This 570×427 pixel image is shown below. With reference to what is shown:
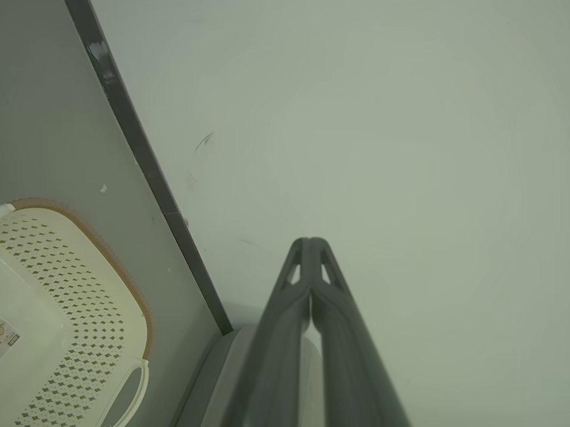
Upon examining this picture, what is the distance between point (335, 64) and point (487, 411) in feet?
3.992

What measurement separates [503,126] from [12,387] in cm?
82.4

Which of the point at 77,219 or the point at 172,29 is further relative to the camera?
the point at 172,29

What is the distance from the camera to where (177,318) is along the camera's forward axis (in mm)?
769

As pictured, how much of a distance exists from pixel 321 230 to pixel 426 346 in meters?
0.492

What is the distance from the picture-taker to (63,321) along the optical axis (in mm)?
471

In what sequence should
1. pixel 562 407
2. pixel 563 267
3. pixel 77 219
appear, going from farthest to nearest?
pixel 562 407 → pixel 563 267 → pixel 77 219

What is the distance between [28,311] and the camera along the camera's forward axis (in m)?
0.433

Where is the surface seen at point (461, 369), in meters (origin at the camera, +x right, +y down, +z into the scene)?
(0.531, 0.475, 0.836)

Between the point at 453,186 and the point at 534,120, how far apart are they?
16.7 centimetres

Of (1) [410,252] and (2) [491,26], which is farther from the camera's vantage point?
(1) [410,252]

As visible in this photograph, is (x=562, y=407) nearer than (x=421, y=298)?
No

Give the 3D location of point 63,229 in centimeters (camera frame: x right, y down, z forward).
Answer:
(-26.4, 1.9, 36.8)

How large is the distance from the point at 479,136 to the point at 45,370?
2.533 ft

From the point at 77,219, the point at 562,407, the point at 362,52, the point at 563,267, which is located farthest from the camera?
the point at 562,407

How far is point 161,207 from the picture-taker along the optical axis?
0.726m

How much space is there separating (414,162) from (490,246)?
10.37 inches

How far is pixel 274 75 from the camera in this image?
504 millimetres

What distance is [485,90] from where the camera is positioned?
0.429m

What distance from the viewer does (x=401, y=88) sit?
46.5 centimetres

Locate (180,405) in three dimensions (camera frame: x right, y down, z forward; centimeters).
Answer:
(-25.8, 47.9, 75.0)

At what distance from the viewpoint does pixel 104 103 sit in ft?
1.923

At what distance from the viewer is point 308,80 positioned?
494 millimetres
